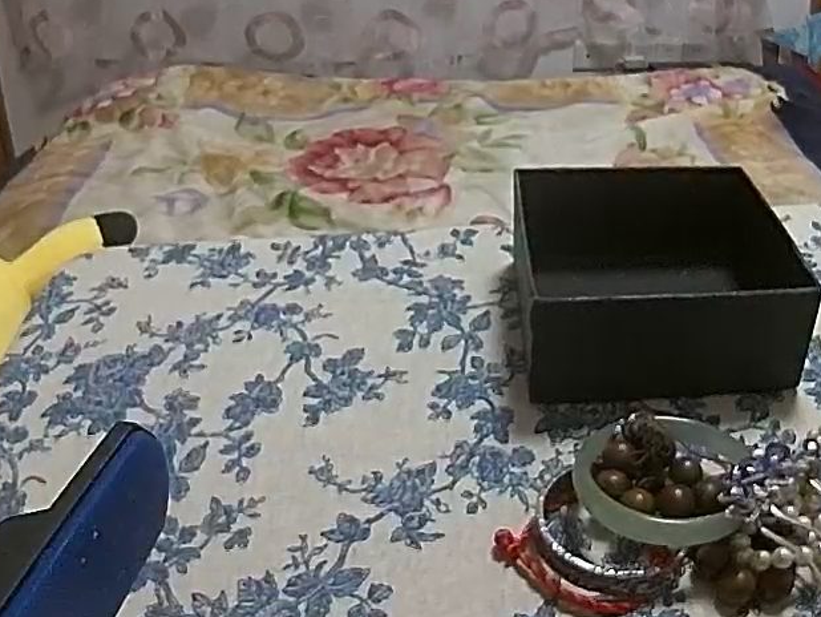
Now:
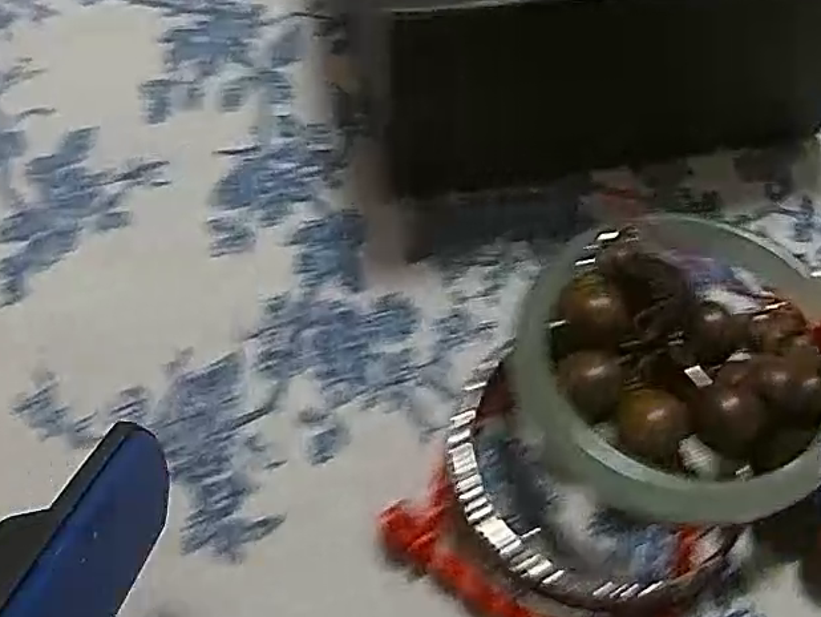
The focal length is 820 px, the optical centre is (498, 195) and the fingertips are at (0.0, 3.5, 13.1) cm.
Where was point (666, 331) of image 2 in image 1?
[658, 466]
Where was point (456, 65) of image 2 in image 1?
[559, 330]
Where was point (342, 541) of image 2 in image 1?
[473, 547]
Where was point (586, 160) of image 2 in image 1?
[642, 393]
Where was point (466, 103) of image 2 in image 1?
[568, 352]
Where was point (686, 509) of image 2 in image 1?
[651, 535]
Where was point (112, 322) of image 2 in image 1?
[370, 441]
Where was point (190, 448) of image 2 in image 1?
[402, 500]
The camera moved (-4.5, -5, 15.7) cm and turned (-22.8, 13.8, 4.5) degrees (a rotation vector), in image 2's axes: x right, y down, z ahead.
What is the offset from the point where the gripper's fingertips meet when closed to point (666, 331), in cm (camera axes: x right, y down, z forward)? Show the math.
Same point in image 1: (658, 466)
Lens distortion: too large to triangulate
Estimated depth ≈ 15.2 cm
Right of the camera = (x - centre x) · depth / focal length = (666 - 498) · 15.2 / 820 = 3.1 cm
Down from the camera = (y - centre y) · depth / focal length = (331 - 195) · 15.2 / 820 = 2.5 cm
From the fingertips = (right, down, depth) - fingertips = (3.1, 2.5, 15.2) - (0.0, 3.5, 13.1) = (3.1, -1.0, 2.1) cm
If I closed now, would that point be between the fingertips? no
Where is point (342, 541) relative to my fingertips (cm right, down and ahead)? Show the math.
Same point in image 1: (473, 547)
Lens distortion: noticeable, but triangulation still works here
Corrected for the turn = (473, 547) rotated by (22.8, -13.8, -4.5) degrees = (292, 214)
Disparity in y = 214 - 541 = -327 px
Pixels from centre = 214 - 195 = 19 px
Depth = (focal length · move down - pixels from centre · move ahead) / disparity = (820 · (-5) - 19 · 15.7) / (-327) = (-4100 - 298.3) / (-327) = -4398.3 / (-327) = 13.5 cm
Right of the camera ≈ -2.8 cm
Down from the camera ≈ 6.2 cm
From the fingertips = (right, down, depth) - fingertips = (-2.8, 6.2, 13.5) - (0.0, 3.5, 13.1) = (-2.8, 2.7, 0.4) cm
If I closed now, would that point be between the fingertips? no
